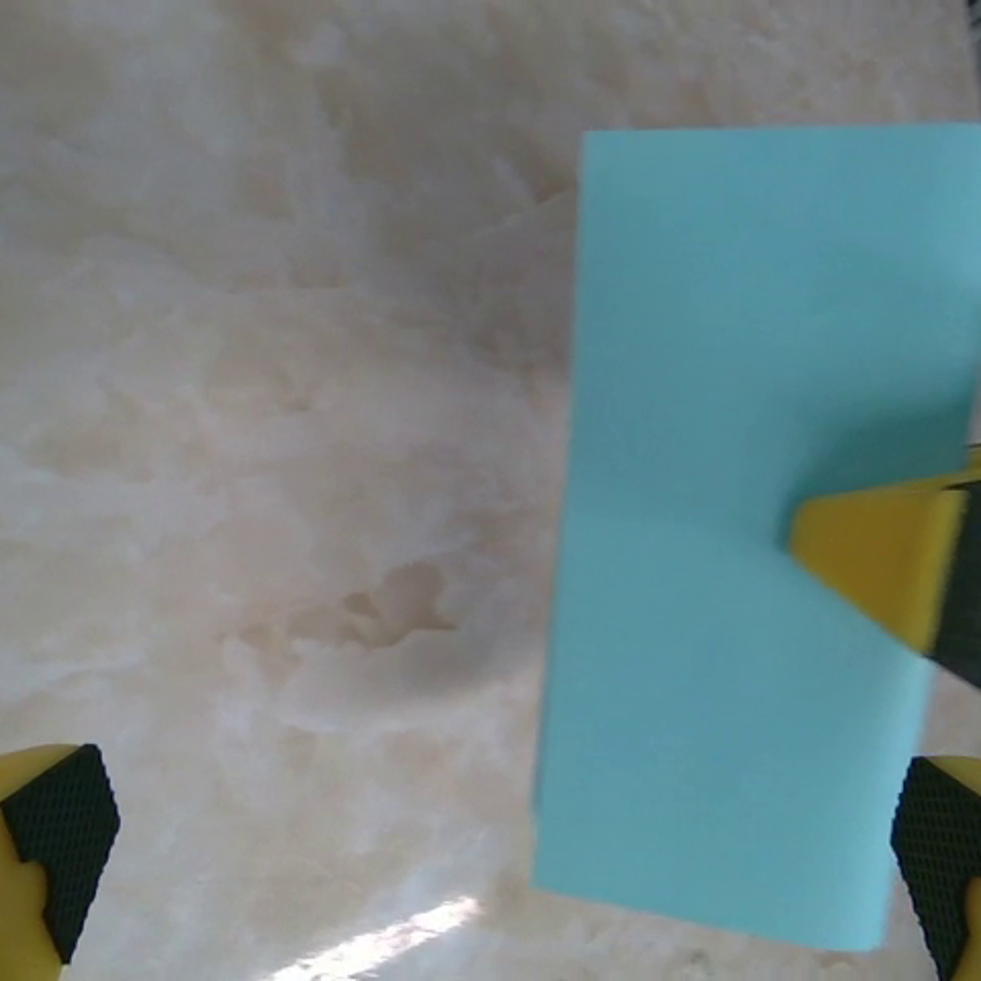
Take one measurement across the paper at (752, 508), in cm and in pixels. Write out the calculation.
True size ≈ 19.6 cm
Edge pixels: (697, 920), (803, 130)
Size in pixels = √((803 - 697)² + (920 - 130)²) = 797 px
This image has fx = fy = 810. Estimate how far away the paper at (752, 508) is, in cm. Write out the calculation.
Depth = focal length · true size / size in pixels = 810 · 19.6 / 797 = 19.9 cm
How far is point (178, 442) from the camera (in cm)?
24.6
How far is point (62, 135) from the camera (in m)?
0.24
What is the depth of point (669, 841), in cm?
20.7
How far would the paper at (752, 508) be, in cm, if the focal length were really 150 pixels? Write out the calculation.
Depth = focal length · true size / size in pixels = 150 · 19.6 / 797 = 3.7 cm
